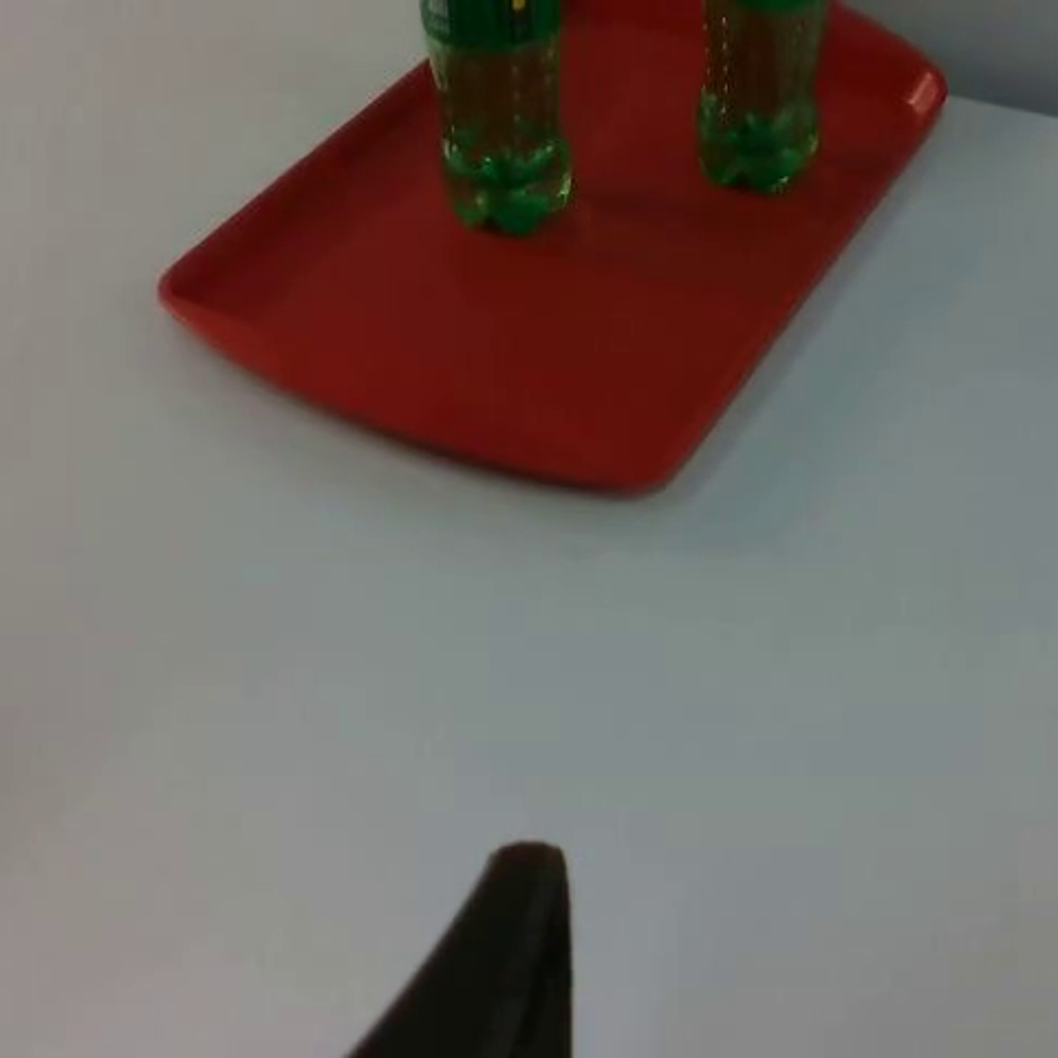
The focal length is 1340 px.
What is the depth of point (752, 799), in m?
0.446
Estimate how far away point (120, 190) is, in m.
0.676
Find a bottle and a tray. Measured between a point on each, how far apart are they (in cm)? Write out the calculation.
Bottle: at (494, 49), depth ≈ 57.1 cm
Tray: at (574, 353), depth ≈ 58.8 cm
Difference across the image ≈ 12.9 cm
Depth difference = 58.8 − 57.1 = 1.7 cm
Distance = √(difference across the image² + depth difference²) = √(12.9² + 1.7²) = 13.0 cm
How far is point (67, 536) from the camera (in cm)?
52.7
